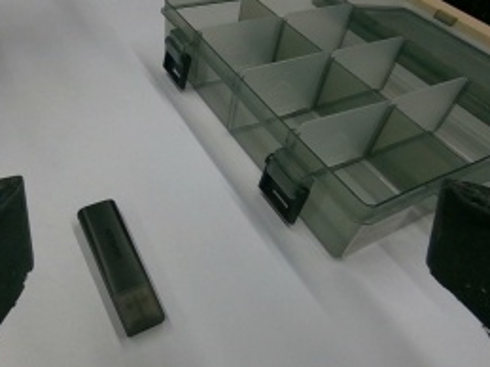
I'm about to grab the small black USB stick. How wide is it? I'd put it at 1.7 cm.
